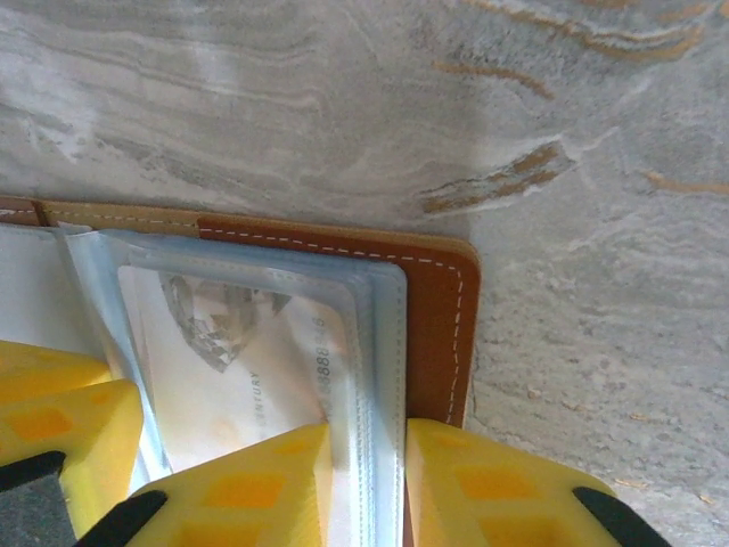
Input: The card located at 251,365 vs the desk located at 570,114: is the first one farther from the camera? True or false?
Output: true
